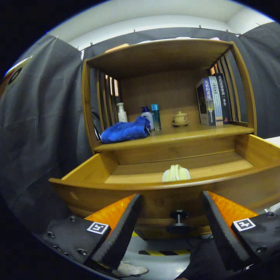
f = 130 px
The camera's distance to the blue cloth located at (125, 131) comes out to 46 centimetres.
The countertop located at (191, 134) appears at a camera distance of 39 centimetres.
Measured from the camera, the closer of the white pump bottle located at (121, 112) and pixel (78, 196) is pixel (78, 196).
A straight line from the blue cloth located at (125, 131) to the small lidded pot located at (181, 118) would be 31 centimetres long.
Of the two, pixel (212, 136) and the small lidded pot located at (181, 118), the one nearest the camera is pixel (212, 136).
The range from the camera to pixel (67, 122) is 99 centimetres.
